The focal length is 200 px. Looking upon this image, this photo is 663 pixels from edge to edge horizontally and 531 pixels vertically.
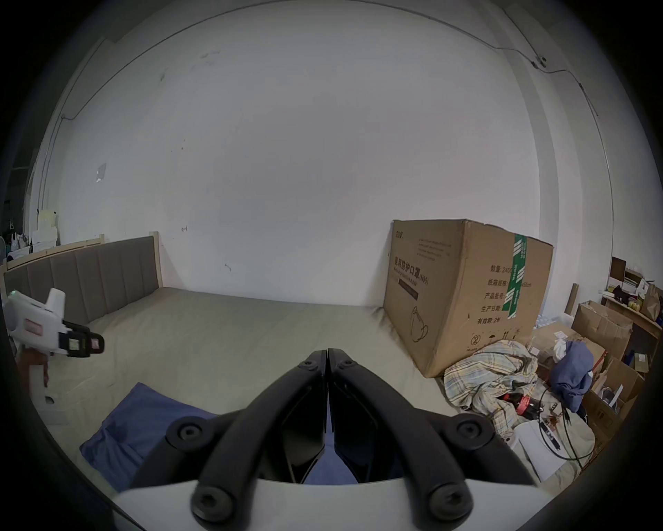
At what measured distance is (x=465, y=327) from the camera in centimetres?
47.9

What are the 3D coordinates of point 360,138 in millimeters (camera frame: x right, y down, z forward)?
(156, -695, 923)

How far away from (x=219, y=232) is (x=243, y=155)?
46.6cm

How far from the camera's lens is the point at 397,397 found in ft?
0.197

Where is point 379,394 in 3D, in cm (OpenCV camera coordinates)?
(1.8, 4.9, 6.3)

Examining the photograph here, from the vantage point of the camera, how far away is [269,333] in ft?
2.410

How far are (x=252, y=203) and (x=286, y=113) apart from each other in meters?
0.565

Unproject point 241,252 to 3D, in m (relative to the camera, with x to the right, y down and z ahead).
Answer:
(-0.510, -0.079, 1.040)

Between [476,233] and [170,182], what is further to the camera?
[170,182]

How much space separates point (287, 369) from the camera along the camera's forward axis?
0.540m

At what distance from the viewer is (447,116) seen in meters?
0.871

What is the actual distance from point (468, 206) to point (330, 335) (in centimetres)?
111.5

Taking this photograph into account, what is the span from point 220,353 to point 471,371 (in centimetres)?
80.0

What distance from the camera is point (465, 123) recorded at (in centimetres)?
87.6

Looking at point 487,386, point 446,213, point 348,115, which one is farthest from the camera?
point 446,213

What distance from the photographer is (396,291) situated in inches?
35.94

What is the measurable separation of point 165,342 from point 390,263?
3.650ft

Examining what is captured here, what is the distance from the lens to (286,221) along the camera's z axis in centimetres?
101.3

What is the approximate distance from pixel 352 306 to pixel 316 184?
69.0 cm

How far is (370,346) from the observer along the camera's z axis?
69.7 cm

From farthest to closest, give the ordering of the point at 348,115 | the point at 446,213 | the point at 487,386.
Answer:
the point at 446,213, the point at 348,115, the point at 487,386

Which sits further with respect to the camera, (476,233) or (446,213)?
(446,213)

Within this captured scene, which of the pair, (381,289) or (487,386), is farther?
(381,289)
